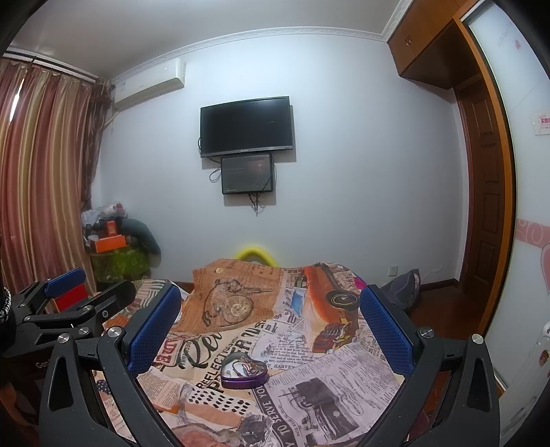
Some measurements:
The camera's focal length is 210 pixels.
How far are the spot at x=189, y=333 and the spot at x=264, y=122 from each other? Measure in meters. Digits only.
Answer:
1.442
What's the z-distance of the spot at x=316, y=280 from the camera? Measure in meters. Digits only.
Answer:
0.935
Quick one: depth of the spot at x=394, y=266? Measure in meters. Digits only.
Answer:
1.605
